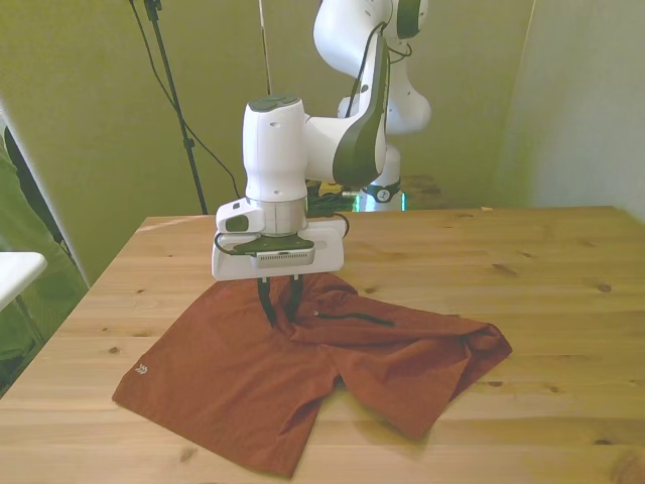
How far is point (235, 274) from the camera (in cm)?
57.7
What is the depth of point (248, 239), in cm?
55.1
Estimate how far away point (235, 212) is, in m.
0.537
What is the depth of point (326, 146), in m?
0.548
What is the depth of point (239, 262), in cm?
57.0
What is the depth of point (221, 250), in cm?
55.4
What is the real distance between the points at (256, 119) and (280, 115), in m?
0.031
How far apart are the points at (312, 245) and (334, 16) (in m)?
0.366
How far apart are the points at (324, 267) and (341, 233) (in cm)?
5.9
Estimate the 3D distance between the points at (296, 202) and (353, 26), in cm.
30.4
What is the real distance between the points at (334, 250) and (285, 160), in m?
0.164
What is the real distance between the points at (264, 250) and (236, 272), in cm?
5.3
